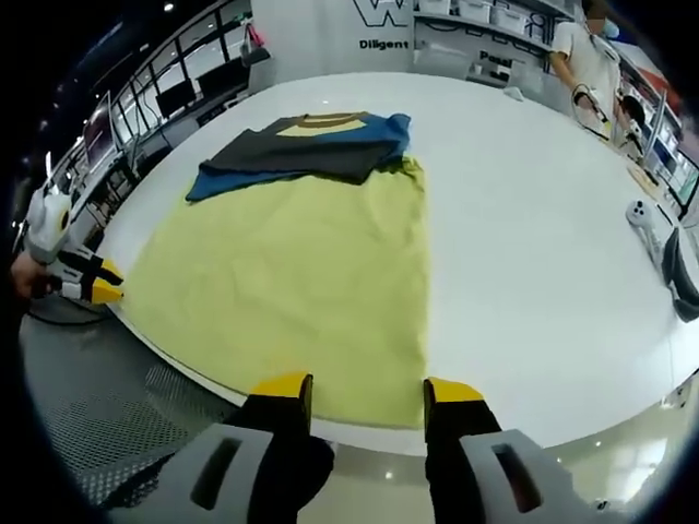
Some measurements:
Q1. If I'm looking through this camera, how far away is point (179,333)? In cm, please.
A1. Point (179,333) sits about 14.7 cm away.

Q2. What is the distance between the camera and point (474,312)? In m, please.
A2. Approximately 0.145 m.

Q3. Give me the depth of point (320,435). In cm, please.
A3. I'd say 11.0 cm.

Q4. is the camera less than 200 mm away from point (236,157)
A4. No

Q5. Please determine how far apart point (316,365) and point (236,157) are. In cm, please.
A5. I'd say 32.5 cm.

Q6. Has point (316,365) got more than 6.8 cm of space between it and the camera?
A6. Yes

